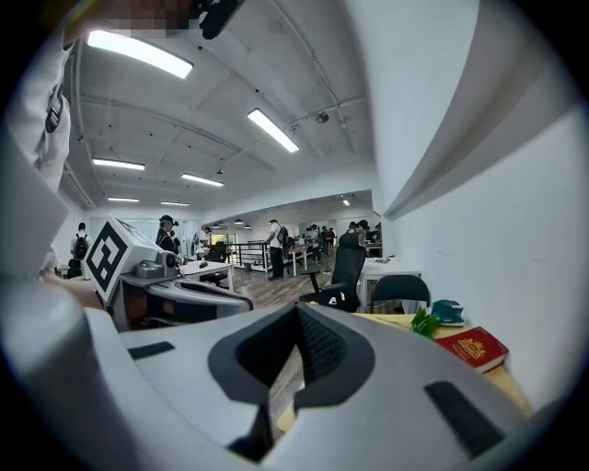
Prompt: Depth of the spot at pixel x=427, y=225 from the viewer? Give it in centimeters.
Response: About 85.3 cm

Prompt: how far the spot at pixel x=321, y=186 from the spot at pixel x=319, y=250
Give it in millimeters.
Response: About 2493 mm

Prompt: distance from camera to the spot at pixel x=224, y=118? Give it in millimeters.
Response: About 2091 mm

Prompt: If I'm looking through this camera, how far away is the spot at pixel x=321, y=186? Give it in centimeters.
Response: About 352.2 cm

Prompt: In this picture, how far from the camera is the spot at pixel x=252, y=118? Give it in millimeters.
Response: About 1610 mm

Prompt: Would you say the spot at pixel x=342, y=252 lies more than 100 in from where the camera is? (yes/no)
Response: No

